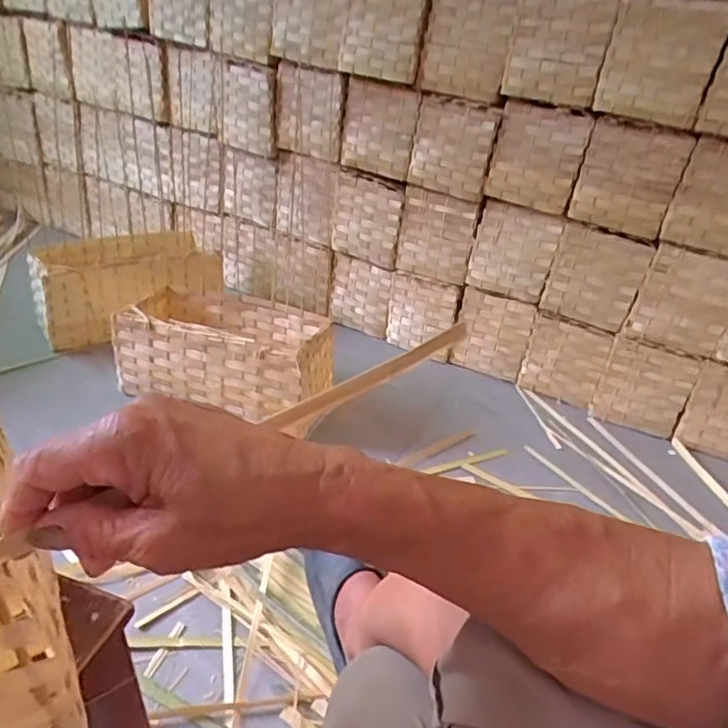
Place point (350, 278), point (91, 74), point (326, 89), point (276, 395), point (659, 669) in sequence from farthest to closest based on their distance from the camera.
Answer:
1. point (91, 74)
2. point (350, 278)
3. point (326, 89)
4. point (276, 395)
5. point (659, 669)

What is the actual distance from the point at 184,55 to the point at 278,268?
2.131 feet

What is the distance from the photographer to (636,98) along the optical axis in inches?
40.24

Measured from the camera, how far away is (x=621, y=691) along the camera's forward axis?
0.236 meters

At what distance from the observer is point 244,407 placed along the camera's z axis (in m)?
1.181

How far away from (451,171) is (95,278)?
875 mm

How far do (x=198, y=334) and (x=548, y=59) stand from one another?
0.873 m

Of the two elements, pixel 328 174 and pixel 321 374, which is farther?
pixel 328 174

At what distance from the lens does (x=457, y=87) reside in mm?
1307

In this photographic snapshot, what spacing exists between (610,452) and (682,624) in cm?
112.2

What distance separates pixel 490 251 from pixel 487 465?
1.641 feet

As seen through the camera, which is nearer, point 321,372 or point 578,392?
point 321,372

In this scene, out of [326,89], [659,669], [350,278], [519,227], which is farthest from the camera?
[350,278]

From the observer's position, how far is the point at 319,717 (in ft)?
2.397

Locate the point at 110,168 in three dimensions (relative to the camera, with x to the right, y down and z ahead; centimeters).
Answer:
(-80.3, -62.0, 182.1)

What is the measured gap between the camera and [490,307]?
55.08 inches

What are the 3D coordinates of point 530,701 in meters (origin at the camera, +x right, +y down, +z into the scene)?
(0.072, 0.147, 0.250)

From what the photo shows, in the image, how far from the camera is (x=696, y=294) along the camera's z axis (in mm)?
1156

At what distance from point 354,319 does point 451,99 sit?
0.621 meters

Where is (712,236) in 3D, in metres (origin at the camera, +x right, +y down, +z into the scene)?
(0.668, -0.243, 1.102)

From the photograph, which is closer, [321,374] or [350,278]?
[321,374]

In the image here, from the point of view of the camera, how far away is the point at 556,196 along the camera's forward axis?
1.216 meters

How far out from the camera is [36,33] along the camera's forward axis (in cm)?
185.4
